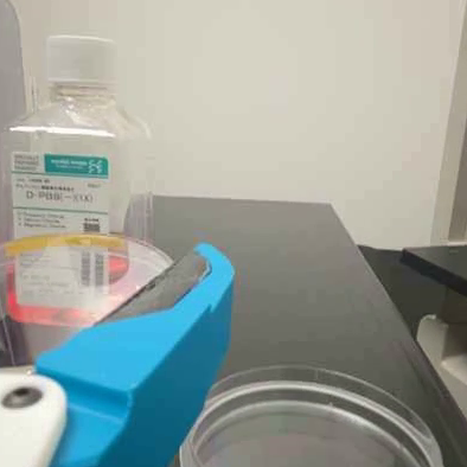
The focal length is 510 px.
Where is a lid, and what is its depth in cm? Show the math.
Pixel: (76, 59)
Edges: (46, 59), (112, 61)
Size in pixels = √((112 − 46)² + (61 − 59)²) = 66 px
Physical size ≈ 3.6 cm
Distance = focal length × physical size ÷ size in pixels = 510 × 3.6 ÷ 66 = 27.8 cm
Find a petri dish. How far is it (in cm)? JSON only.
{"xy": [276, 428], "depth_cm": 21.5}
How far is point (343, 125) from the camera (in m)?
1.040
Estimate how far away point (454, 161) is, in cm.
44.6
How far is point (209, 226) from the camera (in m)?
0.550
